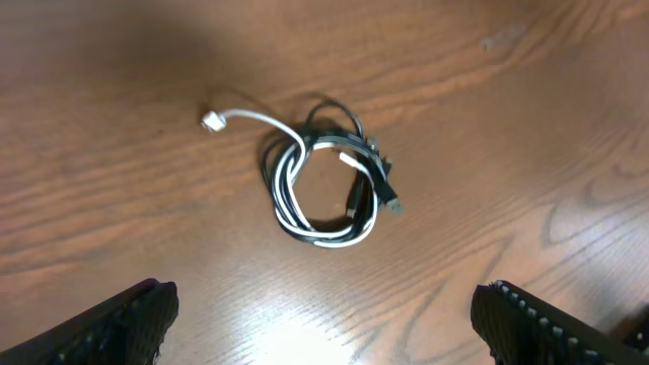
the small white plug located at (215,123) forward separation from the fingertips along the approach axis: 20cm.
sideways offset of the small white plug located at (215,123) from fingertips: Left: 9cm.
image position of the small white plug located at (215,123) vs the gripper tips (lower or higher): Higher.
